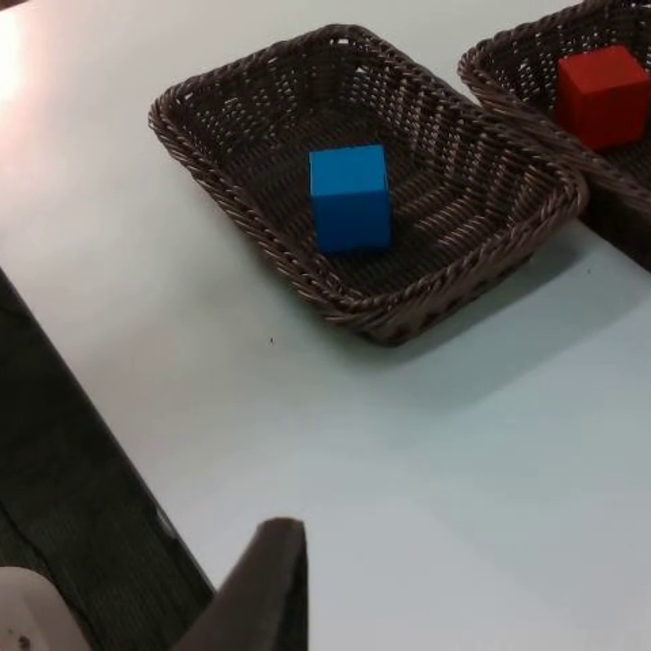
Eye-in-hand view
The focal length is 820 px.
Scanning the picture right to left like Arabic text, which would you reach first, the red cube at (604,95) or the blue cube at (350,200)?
the red cube
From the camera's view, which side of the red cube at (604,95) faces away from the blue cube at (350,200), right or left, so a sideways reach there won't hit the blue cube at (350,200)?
right
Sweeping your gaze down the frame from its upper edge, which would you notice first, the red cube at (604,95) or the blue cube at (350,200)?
the red cube
